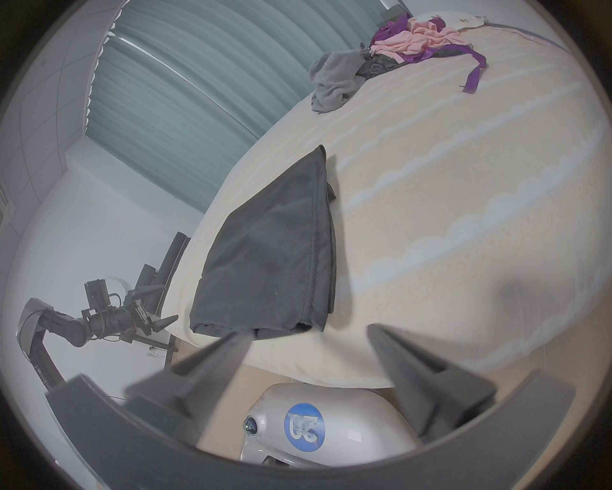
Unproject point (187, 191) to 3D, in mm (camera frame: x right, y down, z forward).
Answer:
(-1738, -793, 2052)

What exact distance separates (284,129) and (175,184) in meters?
2.243

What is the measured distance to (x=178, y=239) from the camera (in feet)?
6.609

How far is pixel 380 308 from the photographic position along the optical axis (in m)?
0.093

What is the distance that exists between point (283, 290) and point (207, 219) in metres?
0.903

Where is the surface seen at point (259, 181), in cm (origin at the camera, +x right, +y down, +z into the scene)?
(-12.3, -16.9, 41.1)

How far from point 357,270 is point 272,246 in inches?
3.76

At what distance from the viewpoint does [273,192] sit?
238mm

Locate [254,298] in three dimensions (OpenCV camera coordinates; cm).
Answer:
(-5.2, 5.3, 15.8)

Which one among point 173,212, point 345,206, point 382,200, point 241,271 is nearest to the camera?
point 382,200

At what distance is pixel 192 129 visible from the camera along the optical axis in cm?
133.2

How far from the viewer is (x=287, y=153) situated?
371 mm

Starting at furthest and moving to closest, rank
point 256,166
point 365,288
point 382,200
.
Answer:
point 256,166 → point 382,200 → point 365,288

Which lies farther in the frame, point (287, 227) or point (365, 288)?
point (287, 227)

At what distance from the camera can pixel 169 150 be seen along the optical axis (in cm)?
149.6

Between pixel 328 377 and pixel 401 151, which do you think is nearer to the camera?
pixel 328 377

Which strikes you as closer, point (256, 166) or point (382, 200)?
point (382, 200)

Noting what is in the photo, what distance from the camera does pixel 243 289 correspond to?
0.179m

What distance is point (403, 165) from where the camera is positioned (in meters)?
0.126

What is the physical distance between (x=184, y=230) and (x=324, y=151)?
2.650 meters

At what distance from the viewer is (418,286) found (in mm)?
83

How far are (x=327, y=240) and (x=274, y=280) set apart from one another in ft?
0.204

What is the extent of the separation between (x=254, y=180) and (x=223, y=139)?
1562mm
